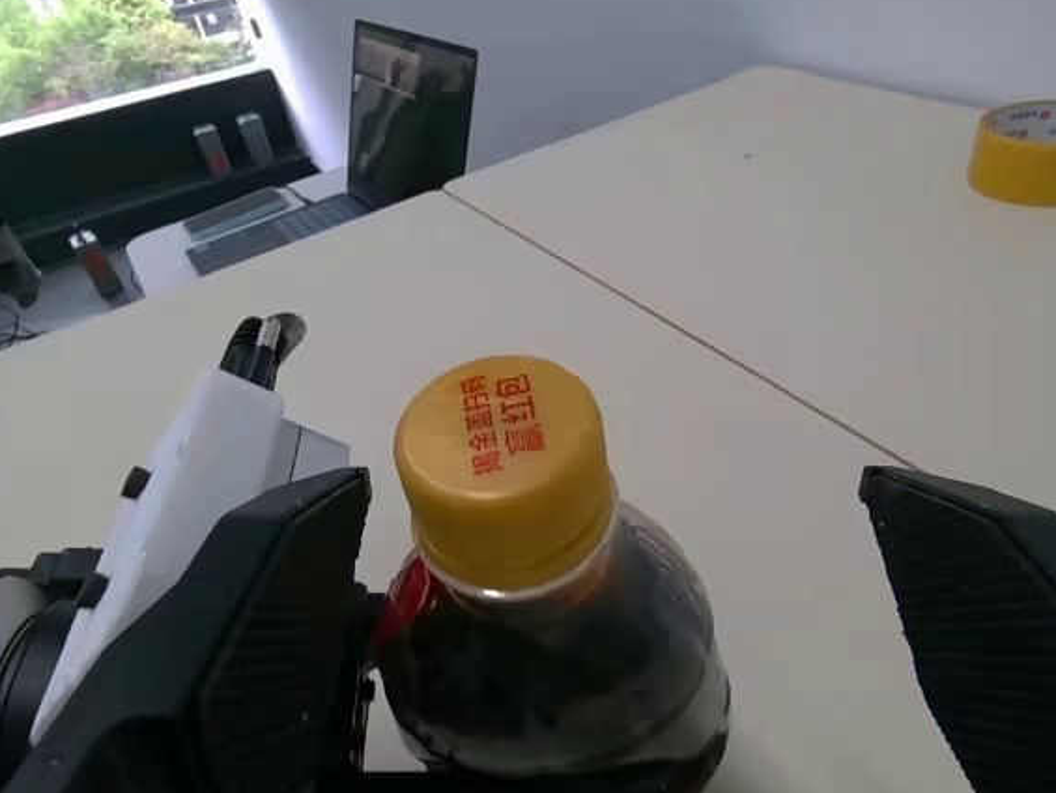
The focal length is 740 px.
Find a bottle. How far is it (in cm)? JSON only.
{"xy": [546, 636], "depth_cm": 11.5}
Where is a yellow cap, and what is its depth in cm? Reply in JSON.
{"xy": [501, 453], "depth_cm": 9.2}
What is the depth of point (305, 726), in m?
0.077
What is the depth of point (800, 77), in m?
0.746
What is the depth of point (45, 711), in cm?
11.3
